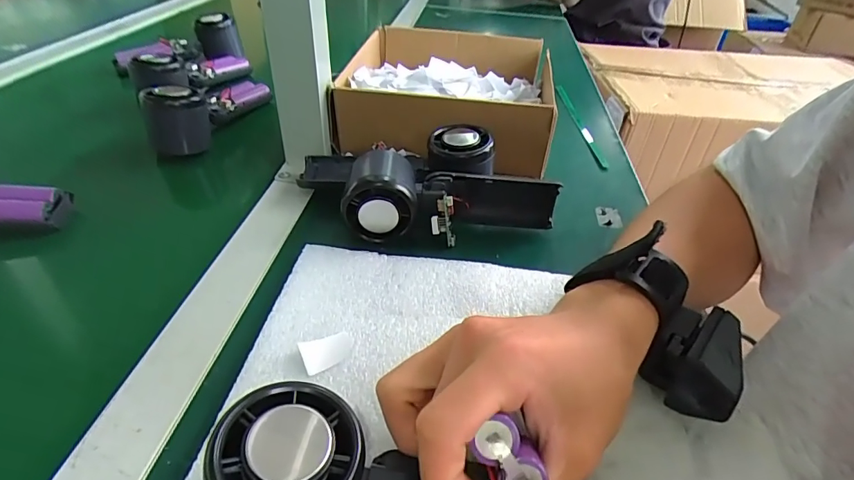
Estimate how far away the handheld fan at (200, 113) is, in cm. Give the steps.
Endpoints: (140, 108), (271, 98)
Actual size ≈ 13.8 cm
Size in the image = √((271 - 140)² + (108 - 98)²) = 131 px
Focal length ≈ 460 px
Depth = focal length × actual size / size in the image = 460 × 13.8 / 131 = 48.5 cm
